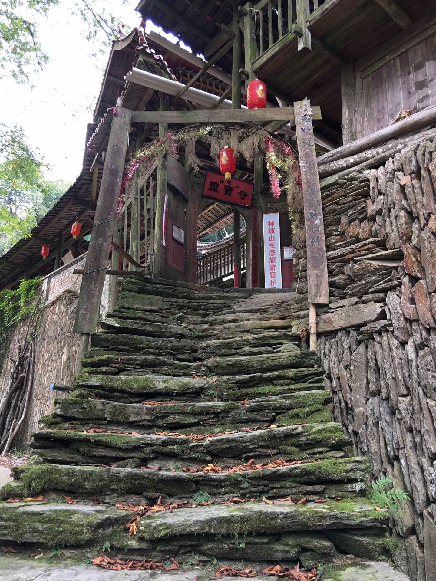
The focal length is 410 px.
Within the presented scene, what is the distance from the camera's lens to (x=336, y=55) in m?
6.52

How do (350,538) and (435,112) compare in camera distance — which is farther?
(435,112)

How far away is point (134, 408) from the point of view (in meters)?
3.67

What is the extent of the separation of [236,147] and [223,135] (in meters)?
0.34

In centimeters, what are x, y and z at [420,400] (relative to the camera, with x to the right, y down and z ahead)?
(177, 96, 360)

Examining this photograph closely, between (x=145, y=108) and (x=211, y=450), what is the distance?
8.11m

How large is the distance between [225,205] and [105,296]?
4.60 meters

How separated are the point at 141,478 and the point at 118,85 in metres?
8.40

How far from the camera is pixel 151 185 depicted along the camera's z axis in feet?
25.4

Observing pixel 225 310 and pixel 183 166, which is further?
pixel 183 166

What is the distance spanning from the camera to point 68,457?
10.4 feet

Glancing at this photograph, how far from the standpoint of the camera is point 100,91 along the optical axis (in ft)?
29.5

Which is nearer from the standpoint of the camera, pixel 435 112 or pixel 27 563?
pixel 27 563

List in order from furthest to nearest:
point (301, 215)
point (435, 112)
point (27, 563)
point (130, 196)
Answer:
point (130, 196), point (301, 215), point (435, 112), point (27, 563)

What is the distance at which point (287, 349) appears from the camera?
4.68 meters

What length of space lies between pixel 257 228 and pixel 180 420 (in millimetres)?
6806

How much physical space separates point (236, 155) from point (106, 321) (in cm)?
593

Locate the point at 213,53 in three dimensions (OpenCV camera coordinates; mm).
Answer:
(-86, -5008, 8703)

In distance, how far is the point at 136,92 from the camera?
27.9 ft

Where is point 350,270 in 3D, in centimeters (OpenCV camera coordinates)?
(149, -23, 461)

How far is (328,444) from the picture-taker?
333cm

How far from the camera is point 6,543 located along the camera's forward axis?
8.21 ft

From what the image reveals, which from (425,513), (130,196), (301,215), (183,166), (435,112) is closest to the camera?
(425,513)
